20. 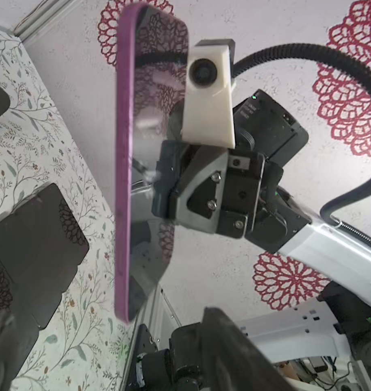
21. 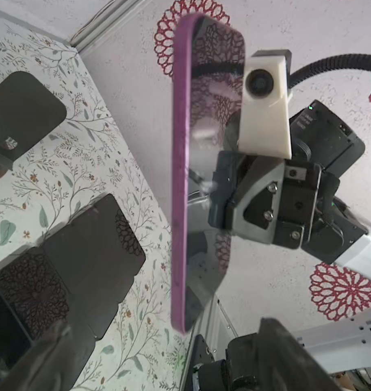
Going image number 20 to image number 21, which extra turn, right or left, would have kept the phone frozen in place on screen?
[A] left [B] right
[B] right

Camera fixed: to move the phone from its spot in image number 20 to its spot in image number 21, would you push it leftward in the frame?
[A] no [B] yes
[A] no

